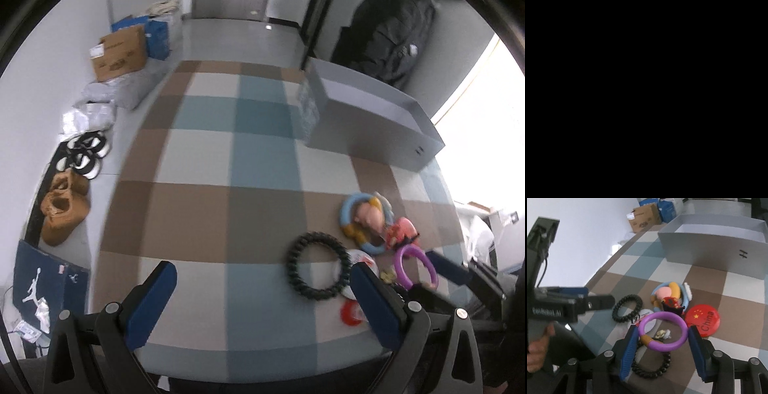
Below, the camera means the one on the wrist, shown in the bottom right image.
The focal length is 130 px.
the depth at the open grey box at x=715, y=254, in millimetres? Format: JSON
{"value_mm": 164}
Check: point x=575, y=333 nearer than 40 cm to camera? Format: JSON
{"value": true}
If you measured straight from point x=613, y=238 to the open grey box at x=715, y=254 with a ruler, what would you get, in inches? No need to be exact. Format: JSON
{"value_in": 44}
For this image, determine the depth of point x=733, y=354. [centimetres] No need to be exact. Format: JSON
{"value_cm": 10}
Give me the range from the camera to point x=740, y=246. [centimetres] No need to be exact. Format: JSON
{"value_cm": 13}
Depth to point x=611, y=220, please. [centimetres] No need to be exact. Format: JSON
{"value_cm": 101}
